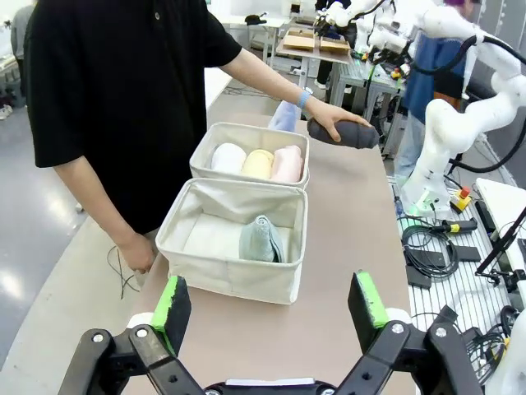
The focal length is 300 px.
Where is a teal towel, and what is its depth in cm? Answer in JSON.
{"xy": [260, 240], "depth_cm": 50.7}
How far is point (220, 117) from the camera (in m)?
3.001
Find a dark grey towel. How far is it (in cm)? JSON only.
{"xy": [358, 136], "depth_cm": 83.2}
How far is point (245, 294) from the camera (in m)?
0.583
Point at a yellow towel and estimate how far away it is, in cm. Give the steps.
Pixel: (258, 164)
Opposite edges: (245, 161), (271, 166)
Apparent size = √((271 − 245)² + (166 − 161)²) = 26 px
Actual size ≈ 7.4 cm
Depth = focal length × actual size / apparent size = 300 × 7.4 / 26 = 85.4 cm
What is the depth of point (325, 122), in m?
0.822
